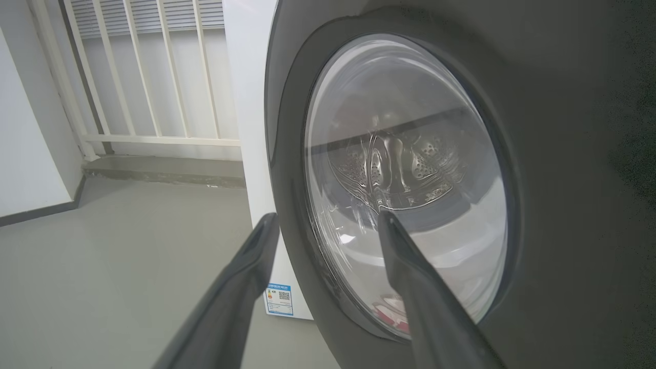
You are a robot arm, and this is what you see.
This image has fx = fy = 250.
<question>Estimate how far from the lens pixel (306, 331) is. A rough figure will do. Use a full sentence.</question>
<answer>From the look of it, pixel (306, 331) is 595 mm from the camera.</answer>
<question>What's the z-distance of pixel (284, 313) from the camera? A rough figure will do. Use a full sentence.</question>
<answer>Relative to the camera, pixel (284, 313) sits at a depth of 623 mm.</answer>
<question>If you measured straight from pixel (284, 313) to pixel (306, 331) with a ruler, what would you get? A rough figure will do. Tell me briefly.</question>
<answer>As the crow flies, pixel (284, 313) to pixel (306, 331) is 73 mm.</answer>
